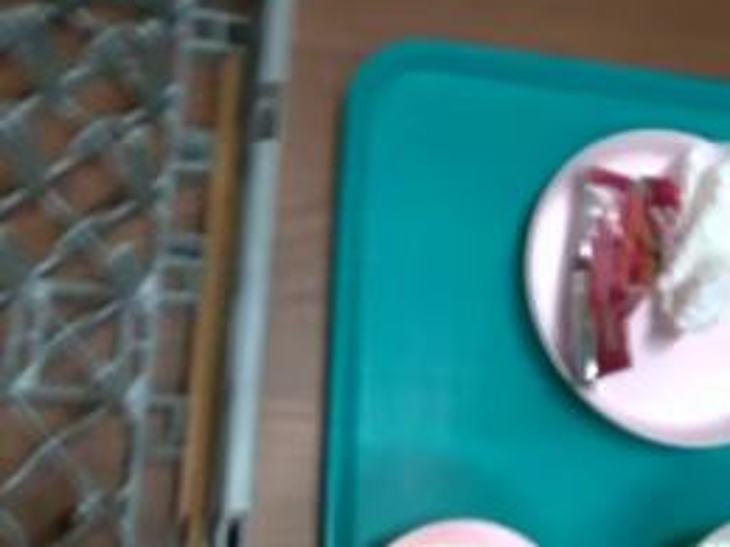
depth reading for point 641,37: 22.6 in.
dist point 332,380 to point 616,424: 6.4 in.
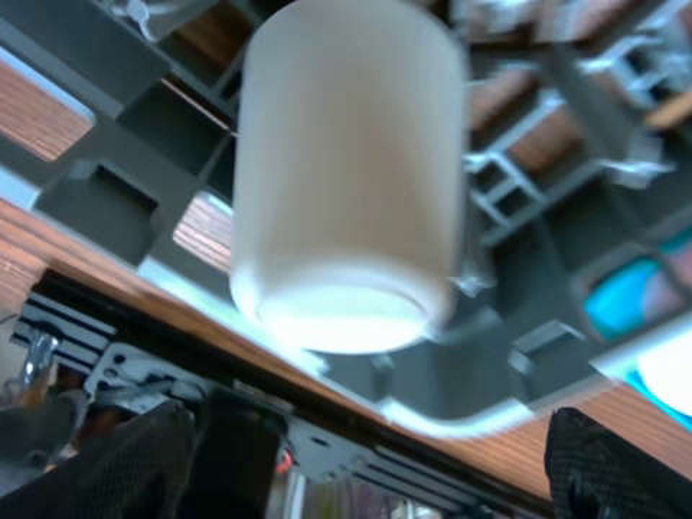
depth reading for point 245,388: 12.3 in.
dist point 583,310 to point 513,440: 9.5 in.
